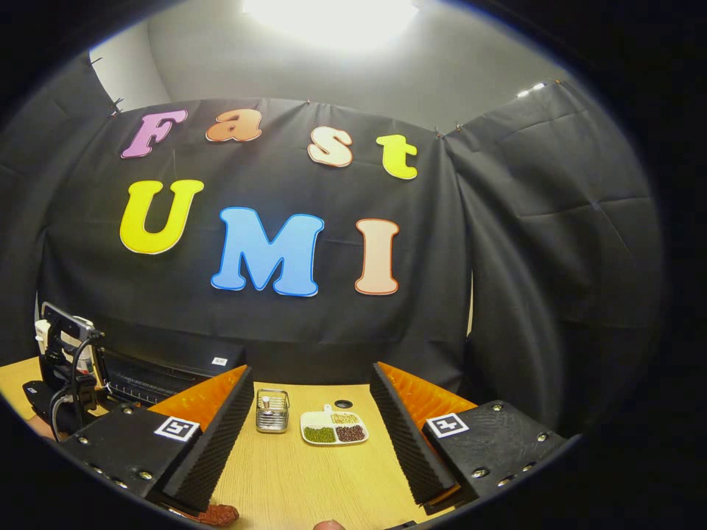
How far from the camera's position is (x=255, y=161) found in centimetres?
72.4

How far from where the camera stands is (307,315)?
712 mm

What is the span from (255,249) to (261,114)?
705 mm

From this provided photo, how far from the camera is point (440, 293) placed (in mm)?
857

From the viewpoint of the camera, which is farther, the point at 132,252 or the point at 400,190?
the point at 400,190

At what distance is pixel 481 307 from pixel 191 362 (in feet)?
3.124

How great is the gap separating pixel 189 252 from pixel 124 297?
1.040ft

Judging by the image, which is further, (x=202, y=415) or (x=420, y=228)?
(x=420, y=228)

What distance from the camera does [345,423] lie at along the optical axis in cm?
43.5

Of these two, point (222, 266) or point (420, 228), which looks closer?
point (222, 266)

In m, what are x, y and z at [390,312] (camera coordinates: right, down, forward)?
(0.134, 0.185, 0.804)

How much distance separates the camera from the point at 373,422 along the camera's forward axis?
0.473 metres

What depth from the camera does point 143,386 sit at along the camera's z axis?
315 millimetres

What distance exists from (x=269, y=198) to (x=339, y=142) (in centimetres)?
42.6

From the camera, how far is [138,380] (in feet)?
1.030

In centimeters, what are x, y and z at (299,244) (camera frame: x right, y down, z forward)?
(-17.0, -7.6, 73.3)

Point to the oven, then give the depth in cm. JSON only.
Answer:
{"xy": [166, 372], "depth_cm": 28.4}

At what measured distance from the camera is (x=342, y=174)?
2.727 ft
